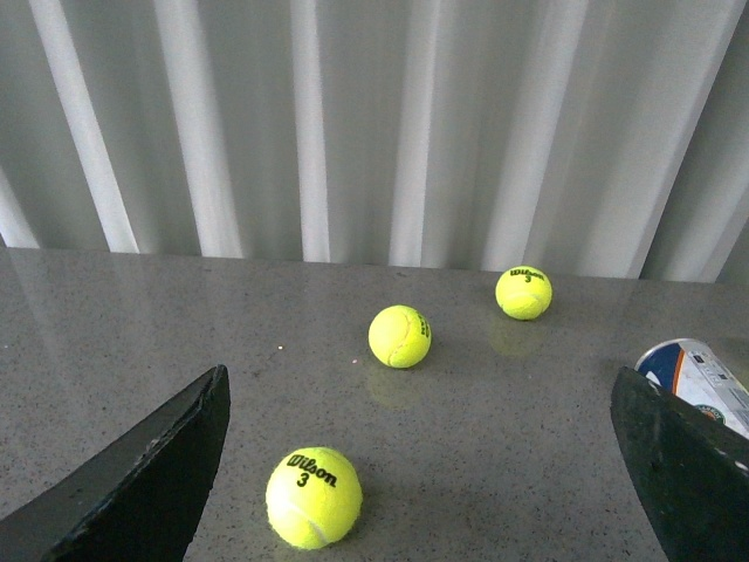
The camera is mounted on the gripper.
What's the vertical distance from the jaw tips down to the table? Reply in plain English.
I'd estimate 270 millimetres.

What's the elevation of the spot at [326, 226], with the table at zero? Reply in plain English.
It's 64 millimetres up.

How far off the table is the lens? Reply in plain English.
It's 340 millimetres up.

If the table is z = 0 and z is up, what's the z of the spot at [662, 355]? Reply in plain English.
It's 122 millimetres up.

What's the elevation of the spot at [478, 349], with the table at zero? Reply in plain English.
Its height is 0 millimetres.

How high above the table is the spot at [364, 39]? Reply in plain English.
Its height is 312 millimetres.

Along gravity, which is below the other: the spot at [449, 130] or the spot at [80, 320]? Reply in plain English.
It's the spot at [80, 320].

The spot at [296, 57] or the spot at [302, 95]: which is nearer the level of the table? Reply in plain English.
It's the spot at [302, 95].

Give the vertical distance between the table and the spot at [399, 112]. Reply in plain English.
Its height is 229 millimetres.

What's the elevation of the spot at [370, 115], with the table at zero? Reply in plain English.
Its height is 222 millimetres.

